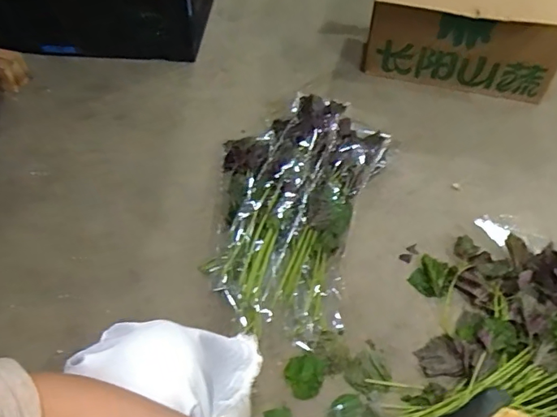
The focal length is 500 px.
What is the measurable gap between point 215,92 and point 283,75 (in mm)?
196

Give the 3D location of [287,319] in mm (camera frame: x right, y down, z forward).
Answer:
(16, 204, 925)

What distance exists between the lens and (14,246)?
1.043 m

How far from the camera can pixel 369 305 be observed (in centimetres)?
99.3

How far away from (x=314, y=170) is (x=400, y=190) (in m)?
0.219

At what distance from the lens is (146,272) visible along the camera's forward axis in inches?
39.12

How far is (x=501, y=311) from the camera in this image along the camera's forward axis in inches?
36.40

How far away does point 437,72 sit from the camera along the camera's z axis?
1.326 meters

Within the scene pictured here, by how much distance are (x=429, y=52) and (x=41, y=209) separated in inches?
39.51

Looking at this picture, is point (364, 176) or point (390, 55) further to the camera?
point (390, 55)

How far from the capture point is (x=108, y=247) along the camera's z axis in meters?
1.040

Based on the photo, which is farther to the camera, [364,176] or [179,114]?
[179,114]

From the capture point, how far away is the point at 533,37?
1.193m

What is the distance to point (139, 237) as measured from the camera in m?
1.048

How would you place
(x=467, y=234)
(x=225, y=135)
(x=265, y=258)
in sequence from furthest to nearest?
1. (x=225, y=135)
2. (x=467, y=234)
3. (x=265, y=258)

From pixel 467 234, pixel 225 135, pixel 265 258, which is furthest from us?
pixel 225 135

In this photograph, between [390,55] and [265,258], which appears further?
[390,55]

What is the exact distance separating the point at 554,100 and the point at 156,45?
1.077 m

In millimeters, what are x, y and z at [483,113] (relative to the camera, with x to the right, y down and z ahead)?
(522, -243, 1279)

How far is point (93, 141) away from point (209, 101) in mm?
308

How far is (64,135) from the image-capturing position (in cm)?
121.0

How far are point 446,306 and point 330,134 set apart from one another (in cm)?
43.2

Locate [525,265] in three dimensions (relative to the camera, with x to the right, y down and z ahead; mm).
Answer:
(475, 110, 964)
